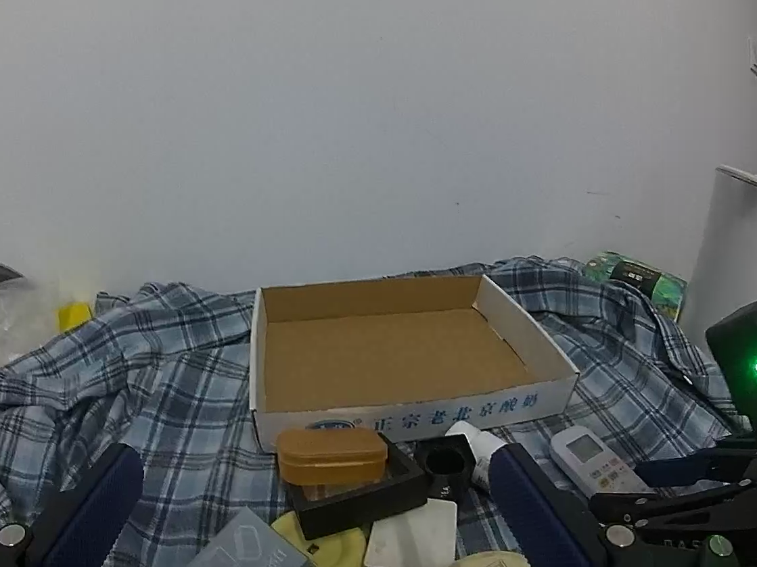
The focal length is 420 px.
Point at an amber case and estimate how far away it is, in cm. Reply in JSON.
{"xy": [331, 455], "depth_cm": 21.4}
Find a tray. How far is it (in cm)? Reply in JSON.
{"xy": [406, 411], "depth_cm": 25.5}
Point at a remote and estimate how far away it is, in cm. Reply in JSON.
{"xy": [592, 465], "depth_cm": 21.8}
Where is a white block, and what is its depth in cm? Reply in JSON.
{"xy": [413, 539], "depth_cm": 18.9}
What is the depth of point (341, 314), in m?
0.423
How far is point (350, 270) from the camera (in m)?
0.511
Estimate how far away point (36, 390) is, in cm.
27.7
